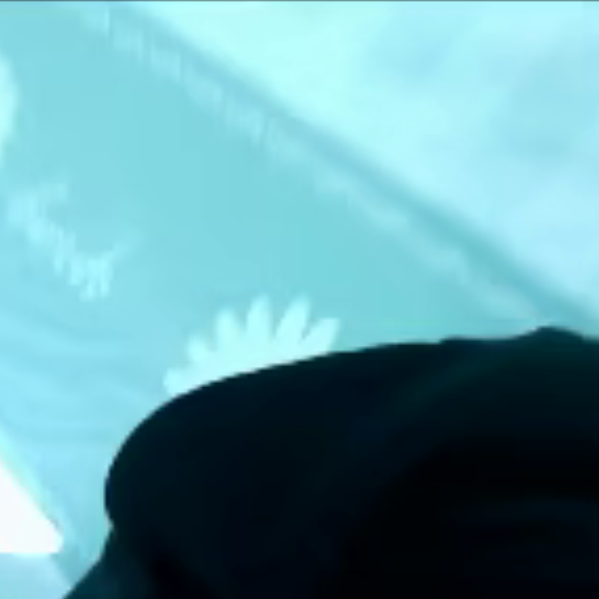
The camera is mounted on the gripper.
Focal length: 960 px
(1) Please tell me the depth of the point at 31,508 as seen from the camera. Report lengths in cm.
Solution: 51.1 centimetres
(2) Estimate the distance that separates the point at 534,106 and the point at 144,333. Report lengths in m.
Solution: 0.220 metres
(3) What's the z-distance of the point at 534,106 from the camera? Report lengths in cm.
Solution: 43.1 centimetres
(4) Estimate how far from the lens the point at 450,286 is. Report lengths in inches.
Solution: 16.6 inches
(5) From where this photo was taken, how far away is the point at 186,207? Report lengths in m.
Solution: 0.513 metres
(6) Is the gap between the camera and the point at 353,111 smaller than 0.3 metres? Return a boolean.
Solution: False
